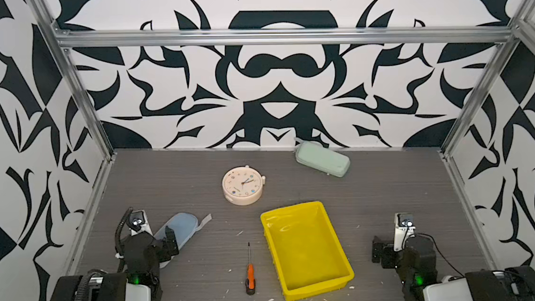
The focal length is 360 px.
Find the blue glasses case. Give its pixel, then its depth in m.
(184, 225), 1.018 m
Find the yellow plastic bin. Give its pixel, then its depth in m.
(310, 258), 0.987 m
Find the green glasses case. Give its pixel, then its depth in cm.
(312, 155), 119.3 cm
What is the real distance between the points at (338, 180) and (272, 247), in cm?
36.3
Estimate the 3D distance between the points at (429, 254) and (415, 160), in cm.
57.9
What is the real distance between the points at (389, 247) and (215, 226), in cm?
47.6
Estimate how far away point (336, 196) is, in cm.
112.9
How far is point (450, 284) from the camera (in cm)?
62.8
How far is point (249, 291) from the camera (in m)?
0.904
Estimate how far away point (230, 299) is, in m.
0.906
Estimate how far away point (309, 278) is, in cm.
92.8
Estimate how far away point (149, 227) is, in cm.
85.2
